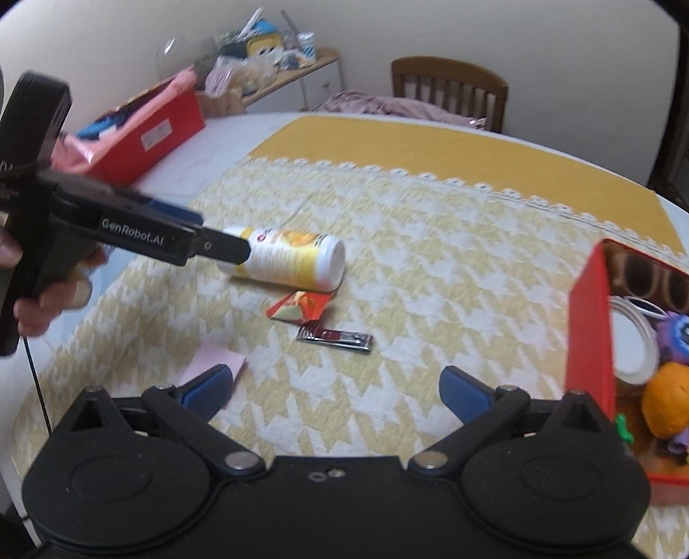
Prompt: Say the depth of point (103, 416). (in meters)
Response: Looks like 0.059 m.

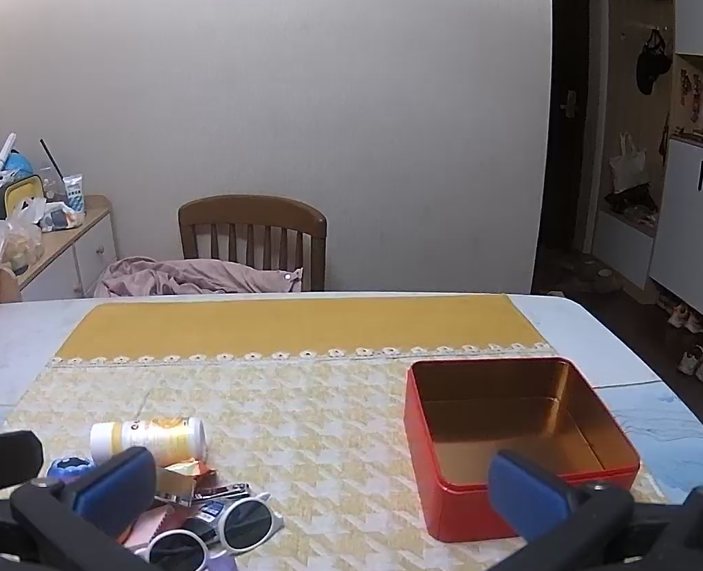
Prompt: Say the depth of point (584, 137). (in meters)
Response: Looks like 3.006 m.

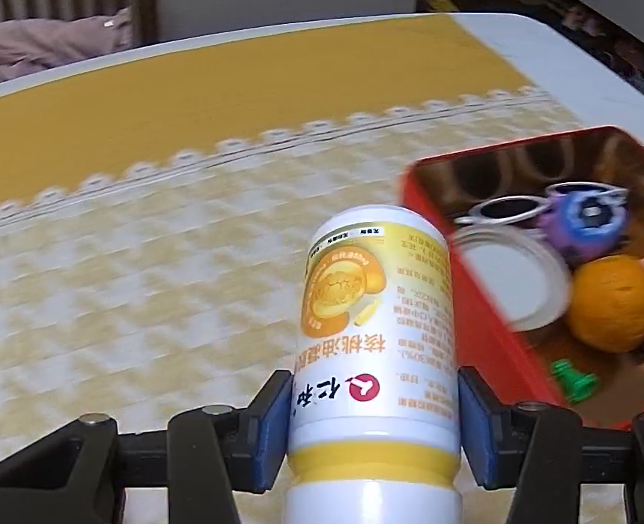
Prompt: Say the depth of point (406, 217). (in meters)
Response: Looks like 0.156 m.

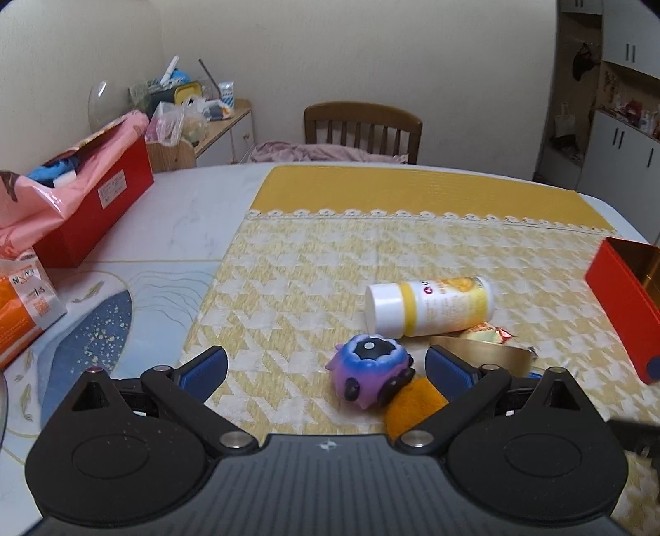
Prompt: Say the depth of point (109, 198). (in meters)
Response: Looks like 0.404 m.

